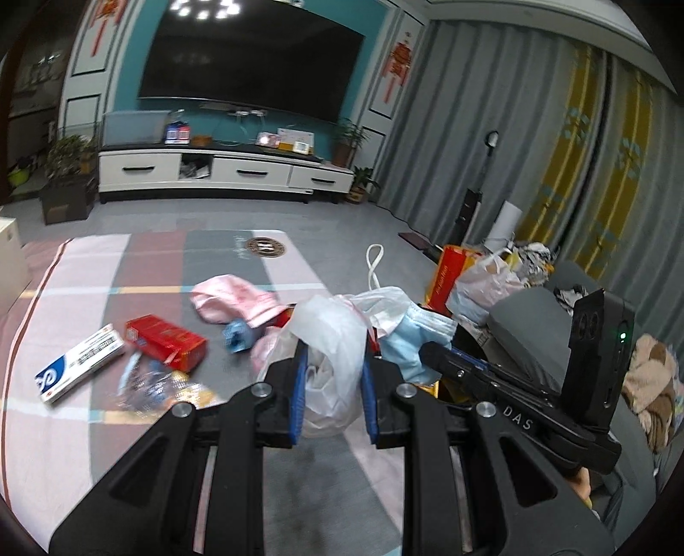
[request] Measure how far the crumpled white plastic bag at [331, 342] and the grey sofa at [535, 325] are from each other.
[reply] 86.9 centimetres
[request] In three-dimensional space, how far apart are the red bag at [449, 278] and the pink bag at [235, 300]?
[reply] 113.8 centimetres
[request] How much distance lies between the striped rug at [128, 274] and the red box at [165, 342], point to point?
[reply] 20.2 centimetres
